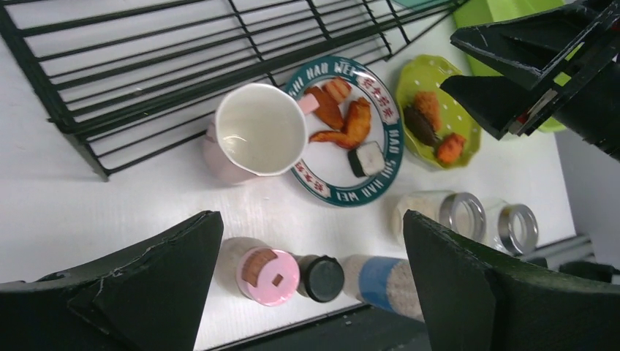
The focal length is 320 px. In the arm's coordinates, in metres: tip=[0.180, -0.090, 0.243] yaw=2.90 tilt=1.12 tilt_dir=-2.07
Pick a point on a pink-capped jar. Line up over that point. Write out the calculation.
Pink-capped jar: pixel (261, 267)
Spot straight below the gripper: (215, 228)
Gap right in the image ≈ 0.017 m
Gap up in the image ≈ -0.033 m
Image right, in the arm's axes = (cos(yaw), sin(yaw)) = (cos(2.90), sin(2.90)) = (-0.971, 0.239)
Image up, in the arm's axes = (-sin(yaw), cos(yaw)) = (-0.239, -0.971)
Move = gap right × image right + gap up × image up = 0.017 × (-0.971, 0.239) + (-0.033) × (-0.239, -0.971) = (-0.009, 0.036) m
Target = tip + move = (0.180, -0.090) + (-0.009, 0.036) = (0.171, -0.054) m
Length of the move = √((-0.009)² + 0.036²) = 0.037 m
Already lined up (within 0.02 m)? 0.037 ≥ 0.02, so no
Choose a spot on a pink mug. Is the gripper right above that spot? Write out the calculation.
Pink mug: pixel (256, 134)
Spot straight below the gripper: (215, 228)
Gap right in the image ≈ 0.030 m
Gap up in the image ≈ 0.100 m
Image right, in the arm's axes = (cos(yaw), sin(yaw)) = (cos(2.90), sin(2.90)) = (-0.971, 0.239)
Image up, in the arm's axes = (-sin(yaw), cos(yaw)) = (-0.239, -0.971)
Move = gap right × image right + gap up × image up = 0.030 × (-0.971, 0.239) + 0.100 × (-0.239, -0.971) = (-0.053, -0.090) m
Target = tip + move = (0.180, -0.090) + (-0.053, -0.090) = (0.127, -0.180) m
Length of the move = √((-0.053)² + (-0.090)²) = 0.104 m
Lined up (within 0.02 m)? 0.104 ≥ 0.02, so no
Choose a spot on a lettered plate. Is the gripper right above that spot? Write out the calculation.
Lettered plate: pixel (324, 173)
Spot straight below the gripper: (215, 228)
Gap right in the image ≈ 0.132 m
Gap up in the image ≈ 0.074 m
Image right, in the arm's axes = (cos(yaw), sin(yaw)) = (cos(2.90), sin(2.90)) = (-0.971, 0.239)
Image up, in the arm's axes = (-sin(yaw), cos(yaw)) = (-0.239, -0.971)
Move = gap right × image right + gap up × image up = 0.132 × (-0.971, 0.239) + 0.074 × (-0.239, -0.971) = (-0.146, -0.040) m
Target = tip + move = (0.180, -0.090) + (-0.146, -0.040) = (0.034, -0.130) m
Length of the move = √((-0.146)² + (-0.040)²) = 0.151 m
Lined up (within 0.02 m)? 0.151 ≥ 0.02, so no
